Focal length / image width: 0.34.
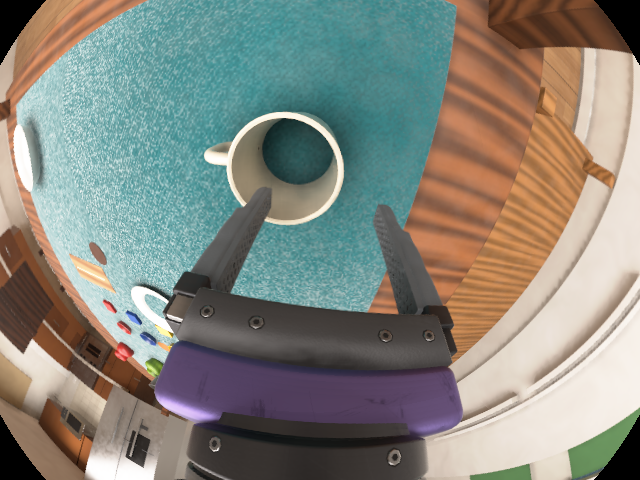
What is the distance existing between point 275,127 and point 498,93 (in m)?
0.277

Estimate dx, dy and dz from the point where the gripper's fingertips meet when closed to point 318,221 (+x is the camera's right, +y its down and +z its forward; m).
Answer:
(-0.005, 0.004, 0.104)

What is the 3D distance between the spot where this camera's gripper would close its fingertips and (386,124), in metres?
0.119

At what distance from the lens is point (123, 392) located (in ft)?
4.976

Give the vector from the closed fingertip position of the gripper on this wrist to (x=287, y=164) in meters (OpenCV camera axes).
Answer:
(-0.039, -0.056, 0.064)

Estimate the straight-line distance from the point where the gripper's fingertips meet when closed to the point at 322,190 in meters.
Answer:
0.038

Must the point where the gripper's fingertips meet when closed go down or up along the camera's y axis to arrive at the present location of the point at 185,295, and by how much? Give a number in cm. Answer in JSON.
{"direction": "down", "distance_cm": 4.7}

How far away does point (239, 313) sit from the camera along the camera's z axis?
57 millimetres

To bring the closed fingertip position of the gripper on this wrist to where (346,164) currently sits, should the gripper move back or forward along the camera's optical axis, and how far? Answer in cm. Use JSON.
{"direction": "forward", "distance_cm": 6.2}

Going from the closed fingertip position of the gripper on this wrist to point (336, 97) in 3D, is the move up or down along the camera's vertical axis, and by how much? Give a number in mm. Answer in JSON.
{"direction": "up", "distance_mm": 115}

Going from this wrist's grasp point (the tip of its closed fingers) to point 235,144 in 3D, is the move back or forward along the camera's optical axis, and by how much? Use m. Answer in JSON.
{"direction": "back", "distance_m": 0.023}

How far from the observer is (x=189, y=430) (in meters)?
1.927

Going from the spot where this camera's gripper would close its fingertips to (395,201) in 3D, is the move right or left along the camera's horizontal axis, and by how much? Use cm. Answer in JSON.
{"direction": "right", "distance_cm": 8.7}

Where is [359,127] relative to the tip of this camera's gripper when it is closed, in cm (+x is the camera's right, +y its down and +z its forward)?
(3.8, -8.9, 3.8)

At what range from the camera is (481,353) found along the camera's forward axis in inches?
55.60

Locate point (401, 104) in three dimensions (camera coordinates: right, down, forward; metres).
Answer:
(0.084, -0.139, 0.185)

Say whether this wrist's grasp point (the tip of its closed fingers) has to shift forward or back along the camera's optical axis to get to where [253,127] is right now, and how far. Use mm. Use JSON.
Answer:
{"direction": "back", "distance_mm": 26}

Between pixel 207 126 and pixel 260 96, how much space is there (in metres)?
0.071

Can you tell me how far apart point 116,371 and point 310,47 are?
159.02 inches

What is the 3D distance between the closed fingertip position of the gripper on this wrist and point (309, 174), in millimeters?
85
